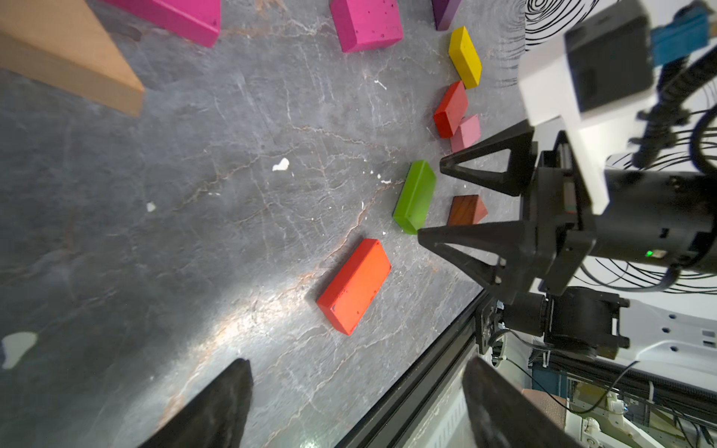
Determine if the end effector, advanced 60 millimeters along its pointing direction, would still be short of the green brick. Answer yes or no.
=> Yes
Exercise: find the lateral displacement from the fingertips to the green brick. (Unit: millimeters)
=> 52 millimeters to the right
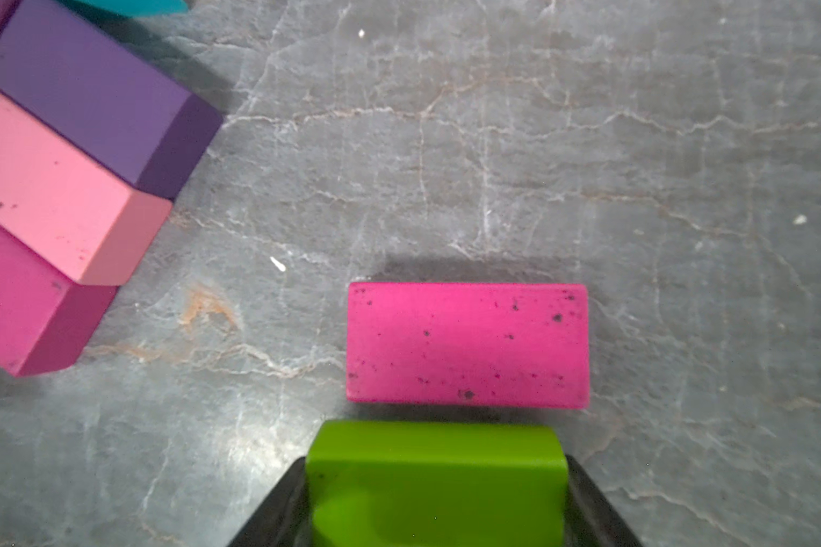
Exercise: find the lateral displacement from the fingertips to the magenta brick at column 468, row 346. (Unit: millimeters)
=> 8 millimeters to the right
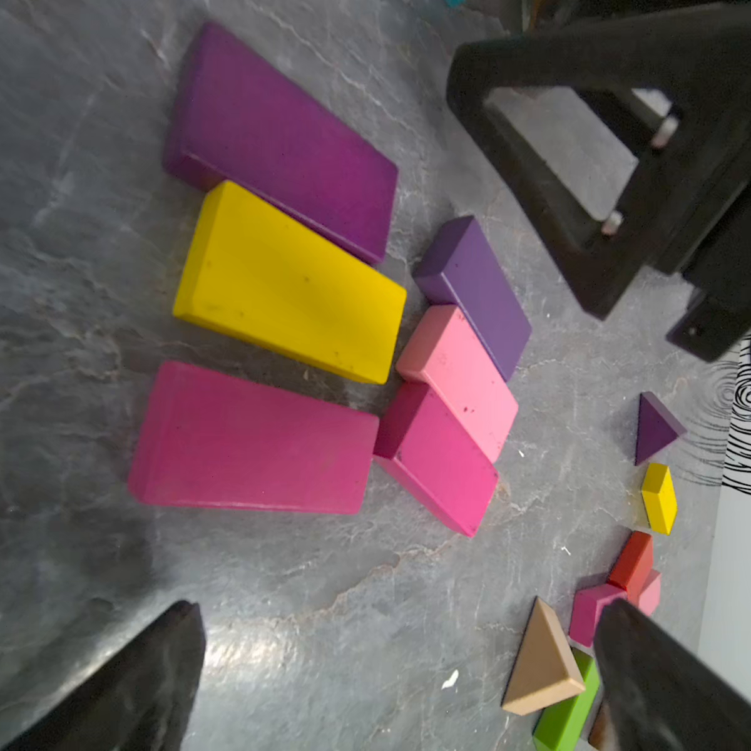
Exercise: find the lateral displacement from the fingertips to the yellow brick at column 288, row 285. (Unit: millimeters)
=> 27 millimeters to the left
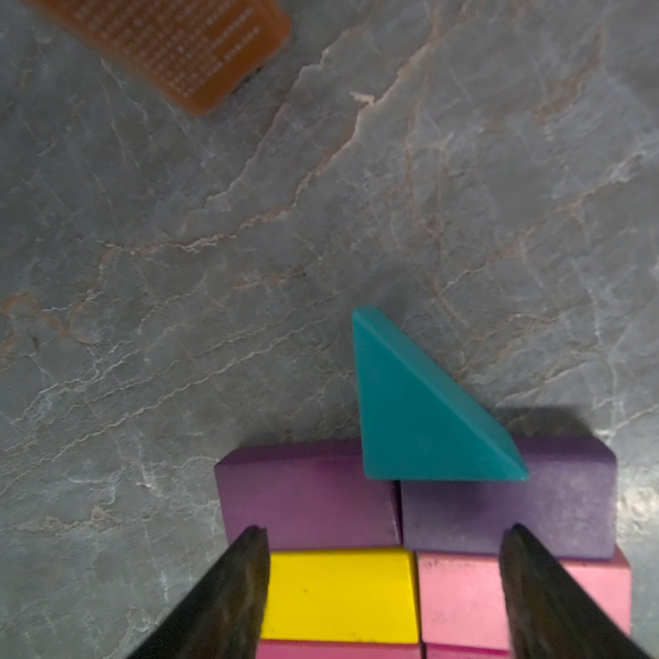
Exercise: find the lateral displacement from the fingertips to the teal triangle at column 421, row 422. (Unit: millimeters)
=> 10 millimeters to the right
